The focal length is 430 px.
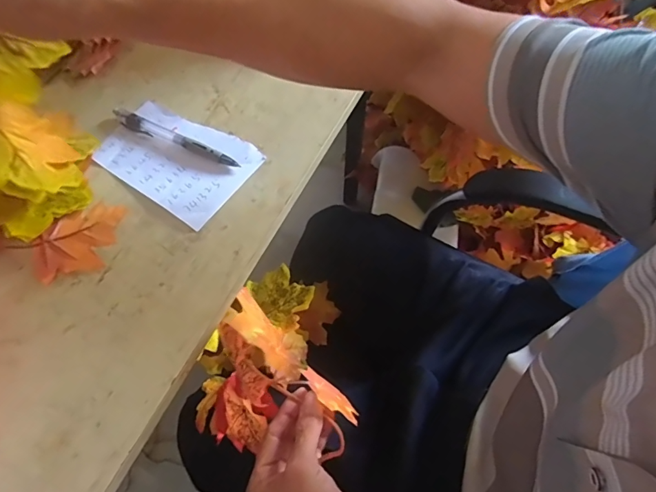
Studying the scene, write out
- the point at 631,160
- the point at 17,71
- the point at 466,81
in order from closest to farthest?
the point at 631,160
the point at 466,81
the point at 17,71

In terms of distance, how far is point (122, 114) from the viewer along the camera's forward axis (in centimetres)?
40.5

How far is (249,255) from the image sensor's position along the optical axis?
1.155 ft

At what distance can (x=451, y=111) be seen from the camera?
0.295 meters

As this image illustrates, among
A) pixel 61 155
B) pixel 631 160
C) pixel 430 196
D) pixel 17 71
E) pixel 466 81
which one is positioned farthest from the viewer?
pixel 430 196

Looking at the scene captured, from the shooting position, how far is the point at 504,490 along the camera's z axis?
0.353 m

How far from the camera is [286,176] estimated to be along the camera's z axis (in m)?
0.384

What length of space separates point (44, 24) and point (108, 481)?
28.8cm

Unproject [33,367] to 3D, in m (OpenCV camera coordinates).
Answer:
(-0.216, 0.089, 0.316)

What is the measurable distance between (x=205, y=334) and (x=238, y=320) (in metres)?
0.027

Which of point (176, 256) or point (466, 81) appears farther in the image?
point (176, 256)

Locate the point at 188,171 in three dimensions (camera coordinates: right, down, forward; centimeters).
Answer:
(-12.5, -6.6, 38.6)

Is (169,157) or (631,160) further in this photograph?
(169,157)

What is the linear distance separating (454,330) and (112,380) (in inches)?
14.58

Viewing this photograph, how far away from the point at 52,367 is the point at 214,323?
12.0cm

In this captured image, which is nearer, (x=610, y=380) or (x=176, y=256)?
(x=610, y=380)

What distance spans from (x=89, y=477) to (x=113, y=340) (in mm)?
92

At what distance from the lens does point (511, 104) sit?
25.1 centimetres

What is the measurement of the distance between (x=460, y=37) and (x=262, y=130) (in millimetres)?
202

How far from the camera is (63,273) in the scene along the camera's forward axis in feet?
1.133

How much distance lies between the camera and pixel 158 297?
13.28 inches

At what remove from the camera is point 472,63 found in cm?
26.7

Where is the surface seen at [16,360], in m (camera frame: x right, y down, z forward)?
(-0.231, 0.085, 0.319)
